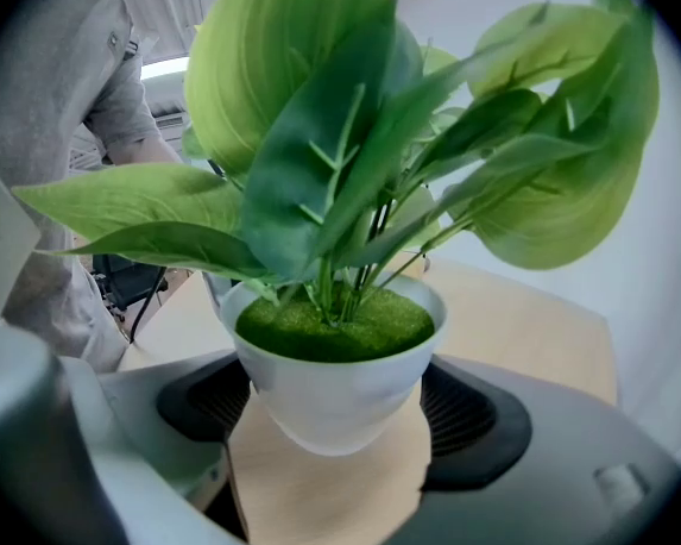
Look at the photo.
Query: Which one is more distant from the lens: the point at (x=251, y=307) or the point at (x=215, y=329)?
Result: The point at (x=215, y=329)
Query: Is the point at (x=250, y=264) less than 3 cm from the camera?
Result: Nope
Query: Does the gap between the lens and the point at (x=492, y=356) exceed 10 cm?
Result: Yep
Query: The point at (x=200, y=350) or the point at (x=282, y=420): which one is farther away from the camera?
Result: The point at (x=200, y=350)
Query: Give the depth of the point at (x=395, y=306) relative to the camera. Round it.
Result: 9 cm
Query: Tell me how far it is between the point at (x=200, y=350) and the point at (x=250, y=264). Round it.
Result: 26 cm
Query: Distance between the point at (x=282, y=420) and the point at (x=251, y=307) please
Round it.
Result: 5 cm
